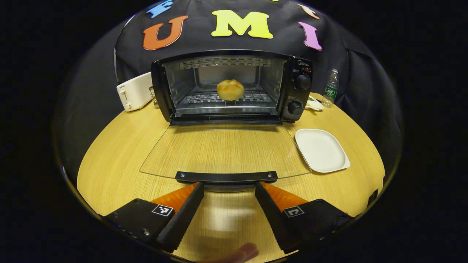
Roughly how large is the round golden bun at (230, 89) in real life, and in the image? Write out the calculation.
Real span ≈ 6.2 cm
Endpoints: (217, 90), (244, 89)
Apparent span = √((244 − 217)² + (90 − 89)²) = 27 px
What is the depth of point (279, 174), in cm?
17.1
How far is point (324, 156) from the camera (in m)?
0.187
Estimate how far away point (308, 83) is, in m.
0.179
